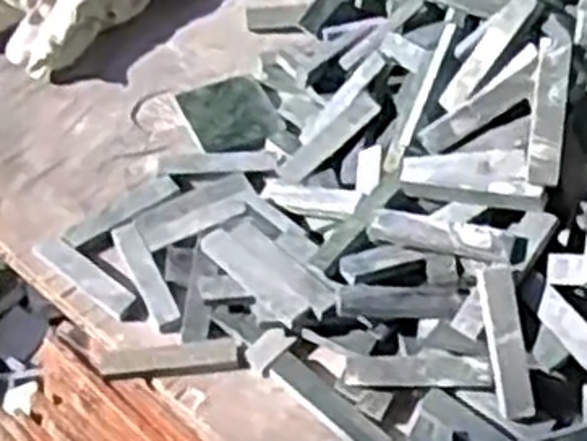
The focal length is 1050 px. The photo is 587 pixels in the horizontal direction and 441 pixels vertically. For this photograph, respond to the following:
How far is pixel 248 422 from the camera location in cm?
46.5

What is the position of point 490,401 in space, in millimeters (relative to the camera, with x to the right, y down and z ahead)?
(83, 76, 450)

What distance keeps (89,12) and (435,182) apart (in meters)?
0.229

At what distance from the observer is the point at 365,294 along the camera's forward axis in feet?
1.512

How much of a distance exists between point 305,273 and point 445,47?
12.3 cm

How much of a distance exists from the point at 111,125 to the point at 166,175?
1.87 inches

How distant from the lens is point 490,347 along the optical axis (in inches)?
17.35

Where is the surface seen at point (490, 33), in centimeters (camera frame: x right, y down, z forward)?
(8.7, -8.3, 47.0)

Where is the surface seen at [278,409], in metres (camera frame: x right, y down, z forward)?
(-0.007, 0.084, 0.467)

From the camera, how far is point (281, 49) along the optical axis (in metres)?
0.588

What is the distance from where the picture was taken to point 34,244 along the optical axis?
50.5 cm

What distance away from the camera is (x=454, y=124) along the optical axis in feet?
1.546

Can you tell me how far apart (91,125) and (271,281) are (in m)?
0.143

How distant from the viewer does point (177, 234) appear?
50.9 centimetres

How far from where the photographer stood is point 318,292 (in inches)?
18.52

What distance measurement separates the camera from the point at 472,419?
448mm

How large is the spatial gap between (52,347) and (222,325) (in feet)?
0.751

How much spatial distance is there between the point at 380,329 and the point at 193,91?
17.3 cm
